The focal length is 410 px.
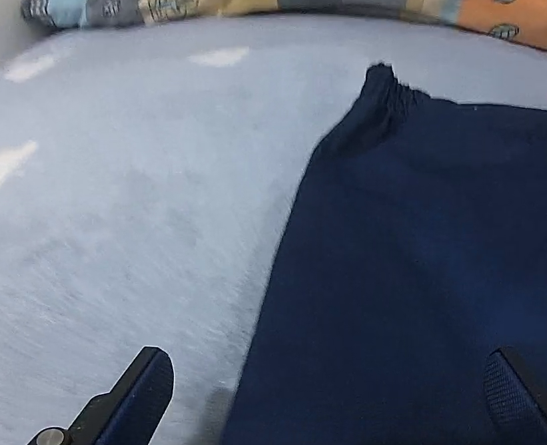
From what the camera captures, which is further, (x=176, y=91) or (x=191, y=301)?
(x=176, y=91)

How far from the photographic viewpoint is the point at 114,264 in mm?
196

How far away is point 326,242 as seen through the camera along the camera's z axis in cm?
17.8

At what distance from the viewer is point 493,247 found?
167mm

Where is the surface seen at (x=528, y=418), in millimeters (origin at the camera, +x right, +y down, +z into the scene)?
(55, 43, 70)

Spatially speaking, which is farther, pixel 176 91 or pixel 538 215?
pixel 176 91

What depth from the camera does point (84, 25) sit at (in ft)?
2.484

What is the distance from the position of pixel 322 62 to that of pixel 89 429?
427 millimetres

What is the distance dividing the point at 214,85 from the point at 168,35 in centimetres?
30.1

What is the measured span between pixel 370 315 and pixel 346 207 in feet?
0.198

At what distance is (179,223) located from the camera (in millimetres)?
218

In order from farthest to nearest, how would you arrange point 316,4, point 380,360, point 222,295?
point 316,4
point 222,295
point 380,360

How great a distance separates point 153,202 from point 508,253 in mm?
192

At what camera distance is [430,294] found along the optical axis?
6.07 inches

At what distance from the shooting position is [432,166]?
210 millimetres

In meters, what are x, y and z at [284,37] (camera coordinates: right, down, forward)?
(0.010, -0.261, 0.539)

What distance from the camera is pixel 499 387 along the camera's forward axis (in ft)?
0.290

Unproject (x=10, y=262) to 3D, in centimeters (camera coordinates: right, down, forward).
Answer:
(-15.4, 2.1, 20.3)

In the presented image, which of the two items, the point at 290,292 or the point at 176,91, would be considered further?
the point at 176,91

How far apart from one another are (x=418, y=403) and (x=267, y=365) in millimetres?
53

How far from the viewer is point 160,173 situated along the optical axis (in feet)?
0.851

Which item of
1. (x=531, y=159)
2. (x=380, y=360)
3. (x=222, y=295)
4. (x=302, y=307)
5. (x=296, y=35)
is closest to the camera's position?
(x=380, y=360)

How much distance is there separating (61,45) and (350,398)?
0.824 m
